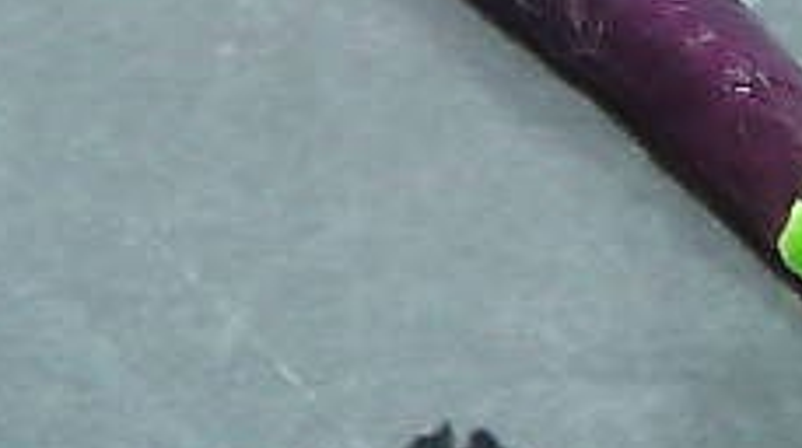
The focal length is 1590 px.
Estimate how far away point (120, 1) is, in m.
0.399
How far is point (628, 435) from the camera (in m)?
0.295
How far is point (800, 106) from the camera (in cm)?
34.0
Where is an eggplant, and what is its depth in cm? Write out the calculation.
Pixel: (663, 68)
Endpoints: (638, 141), (752, 12)
Size in the image = √((752 − 638)² + (141 − 12)²) = 172 px
Physical size ≈ 3.9 cm
Depth = focal length × physical size / size in the image = 1590 × 3.9 / 172 = 36.1 cm
